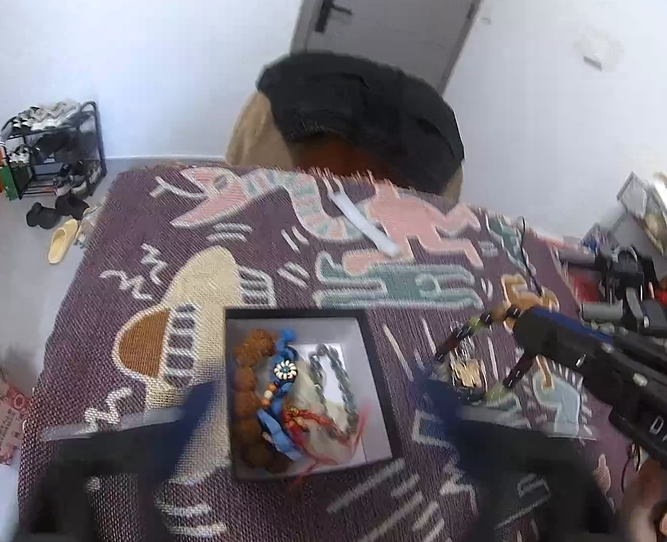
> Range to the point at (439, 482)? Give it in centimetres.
around 20.2 cm
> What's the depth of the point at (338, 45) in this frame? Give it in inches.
around 47.7 in
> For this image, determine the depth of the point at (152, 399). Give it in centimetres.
around 18.8 cm
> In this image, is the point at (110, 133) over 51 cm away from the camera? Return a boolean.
true
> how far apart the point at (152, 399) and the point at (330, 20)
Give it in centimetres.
around 160.2 cm
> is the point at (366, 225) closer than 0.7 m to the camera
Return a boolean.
true
